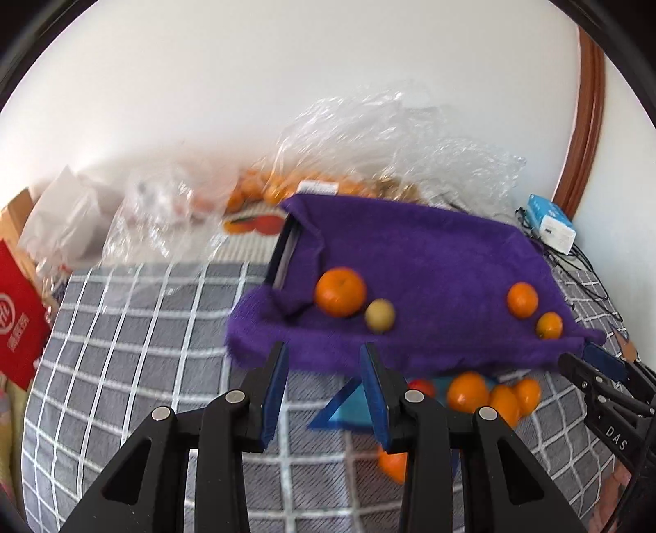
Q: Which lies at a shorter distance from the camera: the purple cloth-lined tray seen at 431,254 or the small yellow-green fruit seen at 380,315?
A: The small yellow-green fruit.
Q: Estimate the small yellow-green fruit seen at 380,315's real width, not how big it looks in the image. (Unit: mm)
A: 24 mm.
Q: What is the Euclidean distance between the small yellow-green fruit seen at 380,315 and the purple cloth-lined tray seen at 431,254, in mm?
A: 132 mm.
